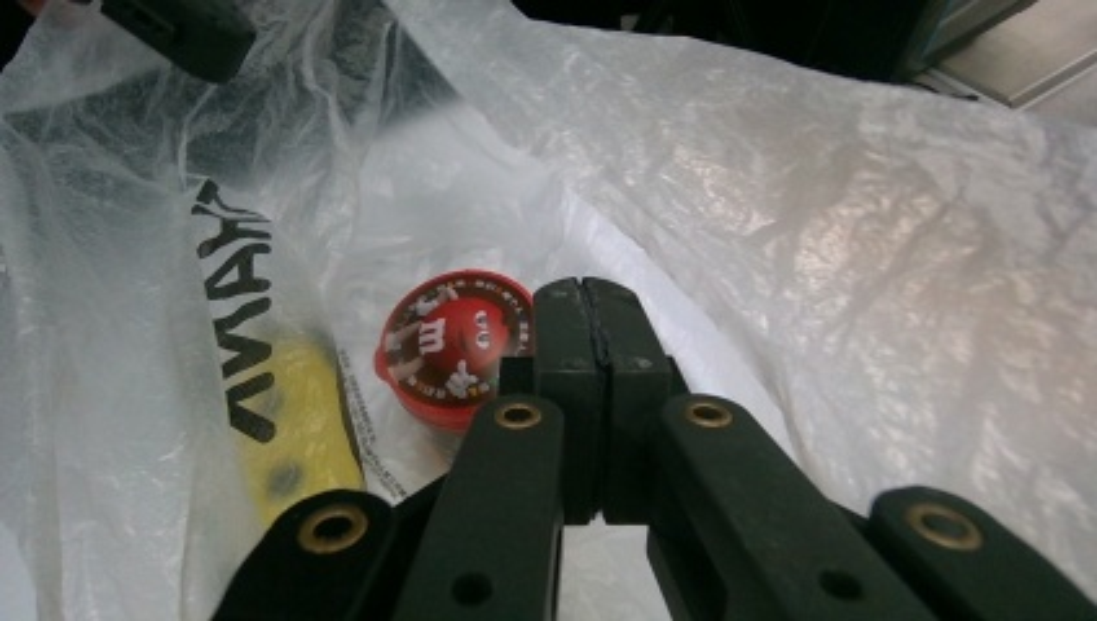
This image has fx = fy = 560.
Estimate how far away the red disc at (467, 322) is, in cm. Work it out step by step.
Actual size ≈ 6.4 cm
Edge pixels: (401, 401), (507, 277)
Size in pixels = √((507 - 401)² + (401 - 277)²) = 163 px
Distance from the camera = focal length × actual size / size in pixels = 560 × 6.4 / 163 = 22.0 cm
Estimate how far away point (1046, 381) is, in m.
0.268
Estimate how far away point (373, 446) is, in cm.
26.9
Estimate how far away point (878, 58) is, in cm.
126.8
